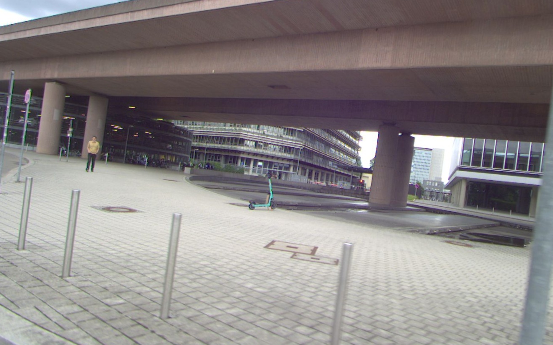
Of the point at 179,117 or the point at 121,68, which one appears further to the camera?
the point at 179,117

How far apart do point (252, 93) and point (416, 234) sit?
24.7 meters

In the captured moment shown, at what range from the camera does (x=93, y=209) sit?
33.2 feet

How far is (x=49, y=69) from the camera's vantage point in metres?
46.6

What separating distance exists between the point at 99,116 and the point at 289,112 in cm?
2259

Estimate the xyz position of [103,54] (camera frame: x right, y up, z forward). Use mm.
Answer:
(-15952, 10533, 40266)

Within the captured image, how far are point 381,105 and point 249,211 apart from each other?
1131 inches

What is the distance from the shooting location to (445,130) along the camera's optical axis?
3811cm

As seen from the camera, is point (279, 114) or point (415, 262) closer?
point (415, 262)

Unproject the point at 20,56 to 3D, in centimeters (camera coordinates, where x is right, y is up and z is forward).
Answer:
(-2863, 1256, 4960)

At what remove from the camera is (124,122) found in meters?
57.7

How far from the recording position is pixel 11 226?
7.21m

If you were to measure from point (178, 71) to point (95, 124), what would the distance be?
71.0ft

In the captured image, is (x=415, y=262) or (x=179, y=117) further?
(x=179, y=117)

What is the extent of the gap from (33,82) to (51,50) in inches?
374

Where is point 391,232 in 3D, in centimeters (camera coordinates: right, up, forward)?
(361, -181, 1263)

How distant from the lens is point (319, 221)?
12.9 m

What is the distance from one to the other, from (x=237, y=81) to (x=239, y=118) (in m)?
21.4

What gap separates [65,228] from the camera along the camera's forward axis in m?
7.53

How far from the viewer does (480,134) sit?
37.3 m

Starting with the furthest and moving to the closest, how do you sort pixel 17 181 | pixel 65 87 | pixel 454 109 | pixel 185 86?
pixel 65 87 → pixel 185 86 → pixel 454 109 → pixel 17 181

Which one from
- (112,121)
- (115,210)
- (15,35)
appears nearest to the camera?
(115,210)

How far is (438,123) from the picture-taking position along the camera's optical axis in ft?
118
